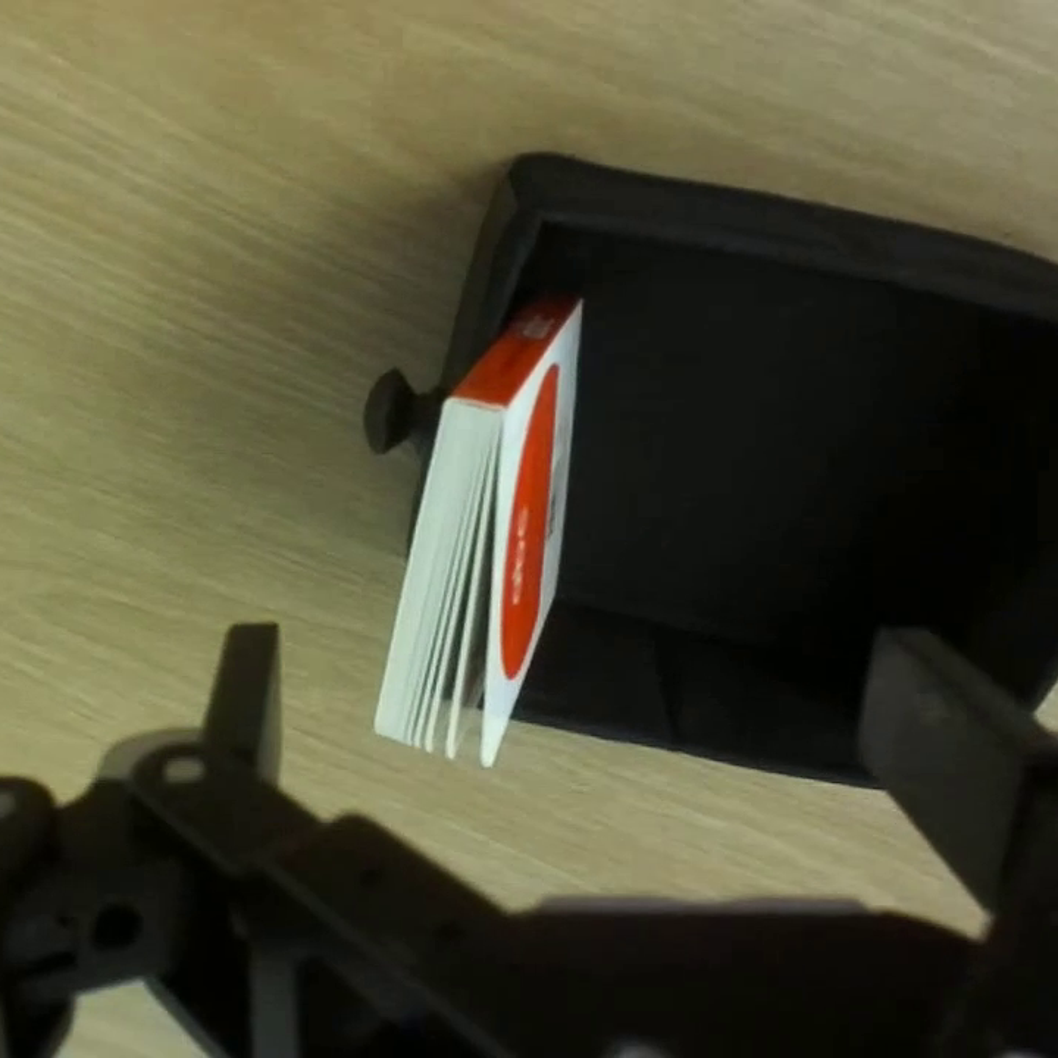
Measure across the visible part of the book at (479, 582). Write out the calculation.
True size ≈ 12.1 cm
Edge pixels: (444, 755), (537, 301)
Size in the image = √((537 - 444)² + (755 - 301)²) = 463 px
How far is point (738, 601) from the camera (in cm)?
34.7
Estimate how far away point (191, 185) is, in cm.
30.1
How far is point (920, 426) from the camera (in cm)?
31.5
